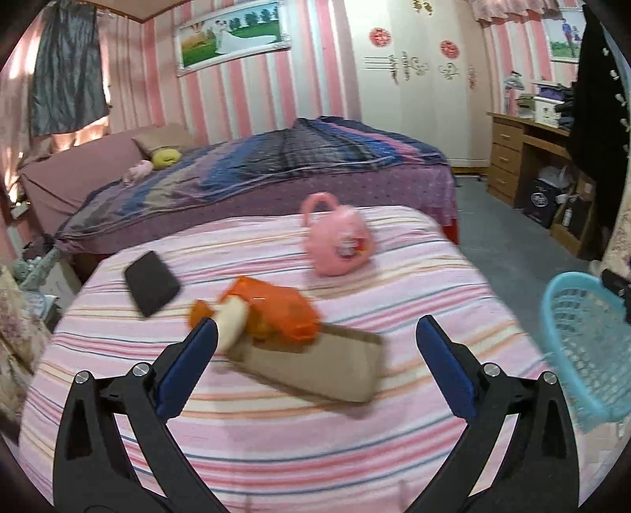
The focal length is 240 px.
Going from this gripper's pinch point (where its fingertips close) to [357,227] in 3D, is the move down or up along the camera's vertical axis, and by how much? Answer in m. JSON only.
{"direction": "up", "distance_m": 0.062}

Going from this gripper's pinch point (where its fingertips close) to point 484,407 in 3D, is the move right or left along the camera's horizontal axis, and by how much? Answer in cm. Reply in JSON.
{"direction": "right", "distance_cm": 4.8}

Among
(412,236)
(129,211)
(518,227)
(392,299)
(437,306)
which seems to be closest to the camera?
(437,306)

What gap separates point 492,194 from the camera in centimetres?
172.3

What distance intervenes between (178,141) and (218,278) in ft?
8.258

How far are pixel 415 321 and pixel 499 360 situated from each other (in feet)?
0.332

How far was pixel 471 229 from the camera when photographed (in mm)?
1291

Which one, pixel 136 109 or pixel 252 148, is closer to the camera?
pixel 252 148

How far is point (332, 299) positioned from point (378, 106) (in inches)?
85.26

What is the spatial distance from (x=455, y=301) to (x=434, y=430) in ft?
0.471

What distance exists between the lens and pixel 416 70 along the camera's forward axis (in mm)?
1671

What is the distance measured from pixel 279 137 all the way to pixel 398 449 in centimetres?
179.1

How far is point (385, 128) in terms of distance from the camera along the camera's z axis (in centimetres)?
198.6

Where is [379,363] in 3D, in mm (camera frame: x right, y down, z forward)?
(57, 99, 195)

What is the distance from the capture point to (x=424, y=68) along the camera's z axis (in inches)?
65.19

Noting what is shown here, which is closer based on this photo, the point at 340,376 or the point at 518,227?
the point at 340,376

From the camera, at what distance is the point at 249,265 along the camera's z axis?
1.126ft

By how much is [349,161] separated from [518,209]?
1639 mm

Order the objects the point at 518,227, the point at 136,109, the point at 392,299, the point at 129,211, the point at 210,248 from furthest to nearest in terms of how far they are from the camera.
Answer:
1. the point at 136,109
2. the point at 518,227
3. the point at 129,211
4. the point at 210,248
5. the point at 392,299

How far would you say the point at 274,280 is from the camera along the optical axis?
31.6 cm

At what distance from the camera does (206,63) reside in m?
1.931

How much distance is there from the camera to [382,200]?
86.7 centimetres

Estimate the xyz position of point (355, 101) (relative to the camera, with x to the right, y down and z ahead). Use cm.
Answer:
(39.4, -146.7, 205.1)

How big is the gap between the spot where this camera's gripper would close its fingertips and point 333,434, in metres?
0.109

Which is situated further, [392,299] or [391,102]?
[391,102]

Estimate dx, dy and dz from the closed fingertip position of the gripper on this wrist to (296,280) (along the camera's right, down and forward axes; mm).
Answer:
(-24, 3, 182)

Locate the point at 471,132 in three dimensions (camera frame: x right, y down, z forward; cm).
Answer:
(165.2, -125.7, 196.7)
